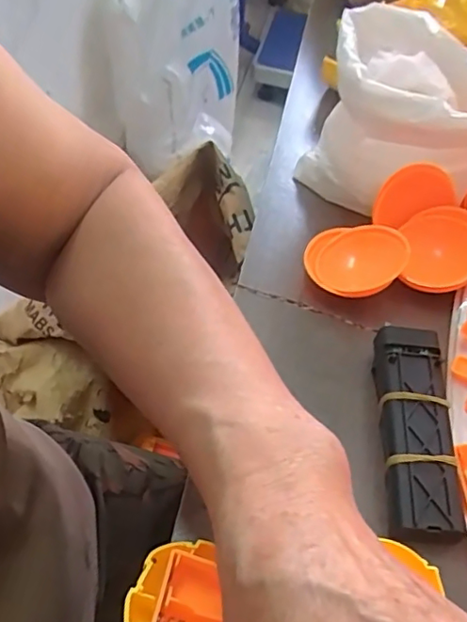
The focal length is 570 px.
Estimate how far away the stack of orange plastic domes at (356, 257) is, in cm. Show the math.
Endpoints: (302, 260), (408, 260)
Real size ≈ 6.3 cm
Apparent size = 408 − 302 = 106 px
Distance = focal length × real size / apparent size = 570 × 6.3 / 106 = 33.9 cm
